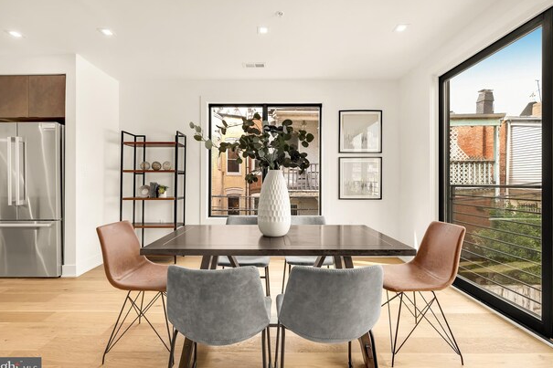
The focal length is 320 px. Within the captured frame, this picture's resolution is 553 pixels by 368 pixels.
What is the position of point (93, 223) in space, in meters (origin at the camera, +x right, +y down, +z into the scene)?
(-2.32, 0.50, 4.04)

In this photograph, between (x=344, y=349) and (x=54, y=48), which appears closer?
(x=344, y=349)

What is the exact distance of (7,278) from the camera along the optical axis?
3.62 m

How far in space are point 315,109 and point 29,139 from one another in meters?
3.63

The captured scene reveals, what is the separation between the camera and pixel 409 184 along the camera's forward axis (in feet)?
14.1

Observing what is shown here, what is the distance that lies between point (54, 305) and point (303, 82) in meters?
3.93

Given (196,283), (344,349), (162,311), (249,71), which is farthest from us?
(249,71)

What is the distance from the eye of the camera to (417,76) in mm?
4081

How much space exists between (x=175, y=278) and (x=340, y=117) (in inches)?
151

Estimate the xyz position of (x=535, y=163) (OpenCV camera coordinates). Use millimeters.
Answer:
(1907, -149, 2407)

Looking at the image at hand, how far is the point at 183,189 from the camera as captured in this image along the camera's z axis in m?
4.64

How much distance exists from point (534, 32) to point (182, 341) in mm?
3455

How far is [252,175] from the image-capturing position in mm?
2222

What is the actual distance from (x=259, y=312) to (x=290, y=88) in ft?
12.5

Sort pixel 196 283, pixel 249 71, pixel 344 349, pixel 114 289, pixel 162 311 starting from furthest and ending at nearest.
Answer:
pixel 249 71 > pixel 114 289 > pixel 162 311 > pixel 344 349 > pixel 196 283

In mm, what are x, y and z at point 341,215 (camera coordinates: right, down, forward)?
(942, 465, 4696)

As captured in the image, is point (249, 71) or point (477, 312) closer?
point (477, 312)

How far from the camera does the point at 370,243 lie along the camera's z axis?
1877 millimetres

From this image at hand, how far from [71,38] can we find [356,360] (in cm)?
389

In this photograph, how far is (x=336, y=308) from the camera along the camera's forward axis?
136 cm

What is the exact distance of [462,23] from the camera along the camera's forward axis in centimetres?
301

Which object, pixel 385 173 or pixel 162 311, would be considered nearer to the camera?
pixel 162 311

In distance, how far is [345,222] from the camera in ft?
15.4
